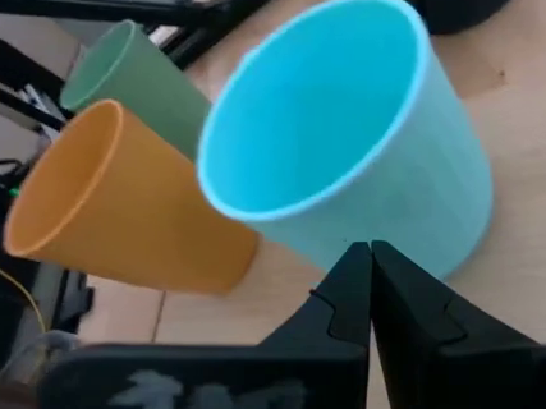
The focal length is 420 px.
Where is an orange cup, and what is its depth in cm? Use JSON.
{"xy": [111, 217], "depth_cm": 16.8}
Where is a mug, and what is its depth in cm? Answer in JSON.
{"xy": [304, 127], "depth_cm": 18.4}
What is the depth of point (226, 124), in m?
0.159
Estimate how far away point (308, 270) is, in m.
0.214
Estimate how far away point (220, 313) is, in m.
0.234
